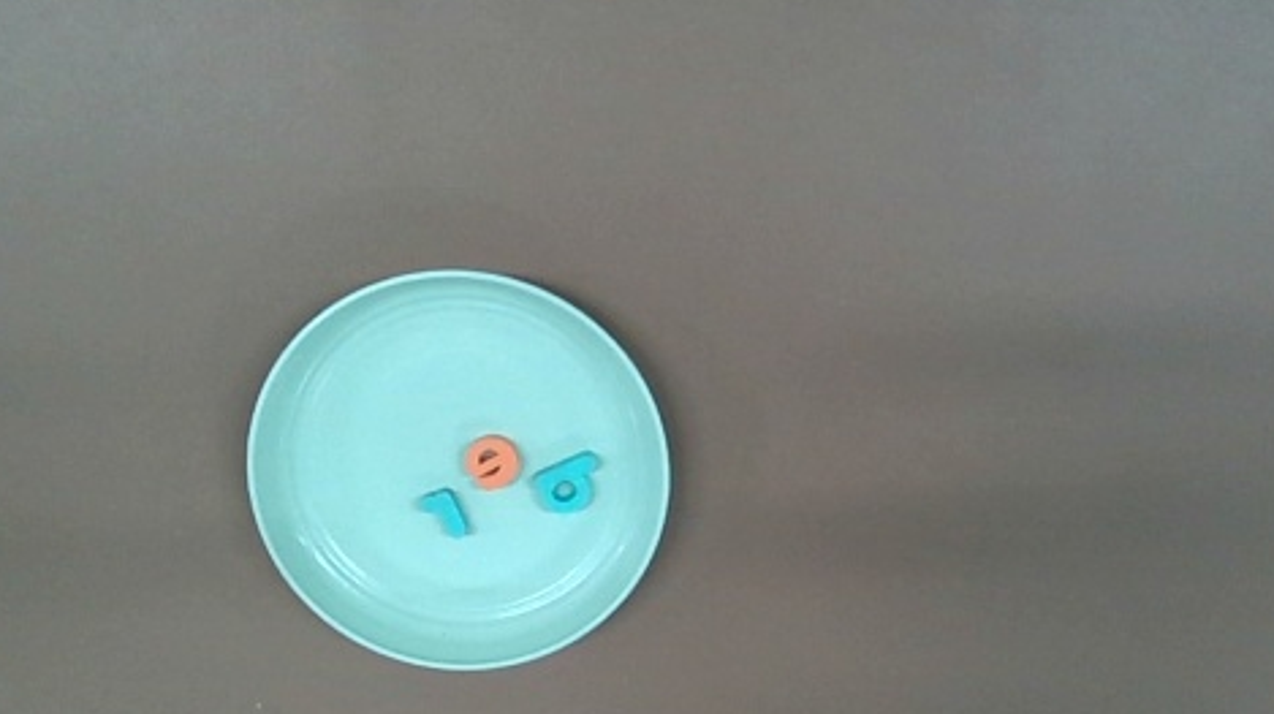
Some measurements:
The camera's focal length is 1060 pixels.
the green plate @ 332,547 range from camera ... 523 mm.
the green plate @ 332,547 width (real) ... 199 mm.
